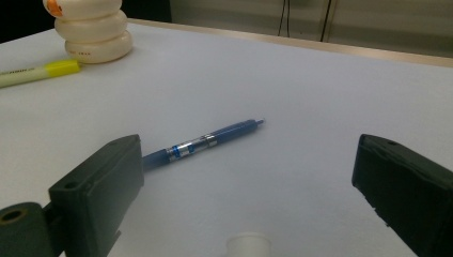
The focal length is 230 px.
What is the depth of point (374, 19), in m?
1.220
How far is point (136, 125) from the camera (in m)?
0.235
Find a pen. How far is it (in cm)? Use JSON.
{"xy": [203, 144], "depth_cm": 20.1}
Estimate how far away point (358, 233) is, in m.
0.143
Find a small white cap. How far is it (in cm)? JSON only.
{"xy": [246, 245], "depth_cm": 13.8}
